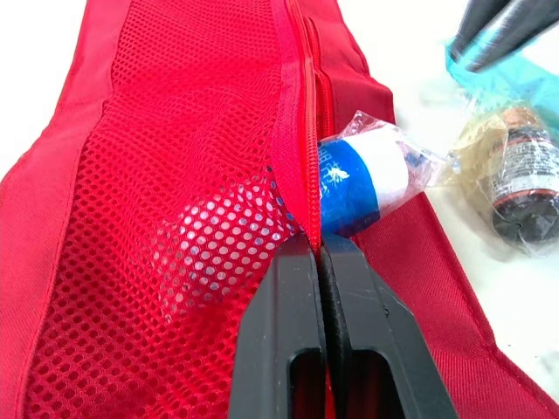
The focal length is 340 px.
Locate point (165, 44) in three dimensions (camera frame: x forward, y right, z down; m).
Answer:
(0.169, -0.057, -0.083)

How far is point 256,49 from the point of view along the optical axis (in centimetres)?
16.1

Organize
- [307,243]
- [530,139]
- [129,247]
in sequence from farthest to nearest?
[530,139] → [129,247] → [307,243]

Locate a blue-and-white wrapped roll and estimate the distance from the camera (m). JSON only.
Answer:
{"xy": [367, 178], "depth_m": 0.108}

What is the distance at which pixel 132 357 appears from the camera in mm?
100

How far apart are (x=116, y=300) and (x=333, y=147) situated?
0.085 metres

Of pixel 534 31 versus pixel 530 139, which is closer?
pixel 534 31

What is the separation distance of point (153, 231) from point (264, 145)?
0.162 ft

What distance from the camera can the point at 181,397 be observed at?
3.68 inches

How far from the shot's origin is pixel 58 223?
121 millimetres

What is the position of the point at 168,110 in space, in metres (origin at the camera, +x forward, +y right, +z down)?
(0.148, -0.049, -0.044)

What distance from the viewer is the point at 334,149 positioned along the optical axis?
109 millimetres

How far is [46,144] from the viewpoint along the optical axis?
149 millimetres

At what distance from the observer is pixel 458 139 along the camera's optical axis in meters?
0.168

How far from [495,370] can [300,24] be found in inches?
6.12

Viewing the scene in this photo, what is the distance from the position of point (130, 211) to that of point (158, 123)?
4.2cm

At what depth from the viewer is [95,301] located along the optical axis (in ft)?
0.355

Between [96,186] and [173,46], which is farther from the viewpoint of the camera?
[173,46]
